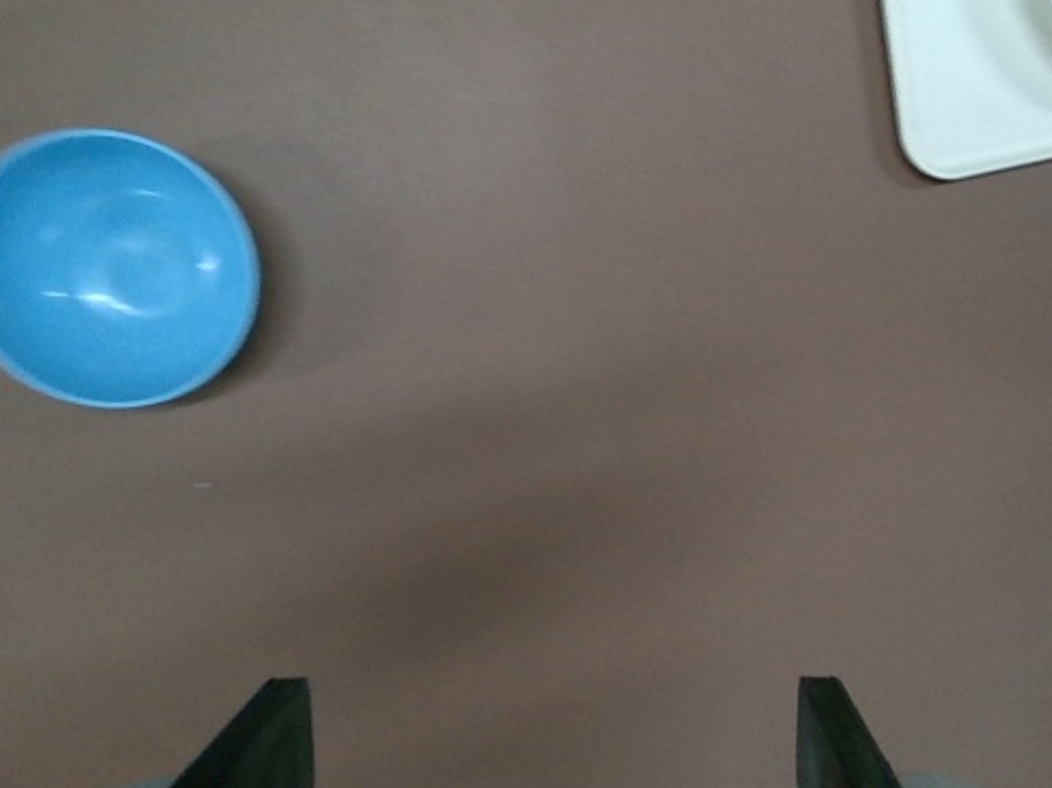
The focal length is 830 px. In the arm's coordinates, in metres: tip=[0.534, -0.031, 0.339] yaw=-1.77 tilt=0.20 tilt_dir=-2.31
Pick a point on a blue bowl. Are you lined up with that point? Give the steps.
Blue bowl: at (103, 277)
Spot straight below the gripper: (492, 382)
Offset right in the image: about -0.203 m
Offset up in the image: about 0.071 m
Image right, in the arm's axes = (cos(yaw), sin(yaw)) = (cos(-1.77), sin(-1.77)) = (-0.198, -0.980)
Image up, in the arm's axes = (-sin(yaw), cos(yaw)) = (0.980, -0.198)
Move = offset right * image right + offset up * image up = -0.203 * (-0.198, -0.980) + 0.071 * (0.980, -0.198) = (0.110, 0.185) m
Goal = tip + move = (0.534, -0.031) + (0.110, 0.185) = (0.644, 0.154) m
Distance to move = sqrt(0.110^2 + 0.185^2) = 0.215 m
Lined up (within 0.02 m)? 0.215 >= 0.02, so no
